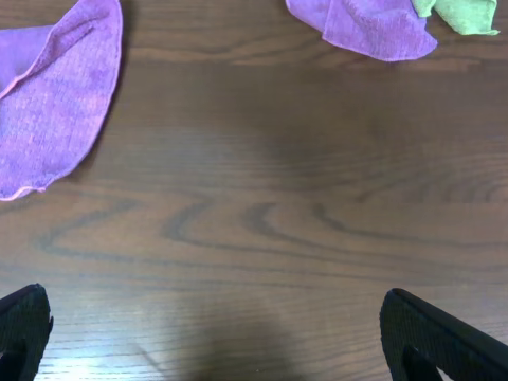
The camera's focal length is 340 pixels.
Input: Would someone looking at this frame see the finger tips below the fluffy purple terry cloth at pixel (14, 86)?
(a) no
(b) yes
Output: b
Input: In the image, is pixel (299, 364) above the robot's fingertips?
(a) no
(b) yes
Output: a
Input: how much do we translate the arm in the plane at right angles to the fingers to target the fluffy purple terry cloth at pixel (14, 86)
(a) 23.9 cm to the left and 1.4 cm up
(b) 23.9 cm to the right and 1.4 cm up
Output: a
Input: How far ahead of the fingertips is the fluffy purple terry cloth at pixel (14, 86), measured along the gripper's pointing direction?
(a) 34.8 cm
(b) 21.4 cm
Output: a
